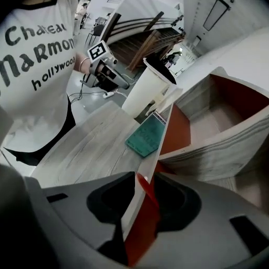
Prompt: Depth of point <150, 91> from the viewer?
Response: ~31.2 inches

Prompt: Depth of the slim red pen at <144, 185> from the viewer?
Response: ~4.3 inches

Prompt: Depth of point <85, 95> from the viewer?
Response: ~42.9 inches

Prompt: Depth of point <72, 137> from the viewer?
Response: ~15.0 inches

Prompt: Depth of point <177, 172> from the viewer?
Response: ~5.9 inches

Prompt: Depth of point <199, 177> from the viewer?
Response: ~5.0 inches

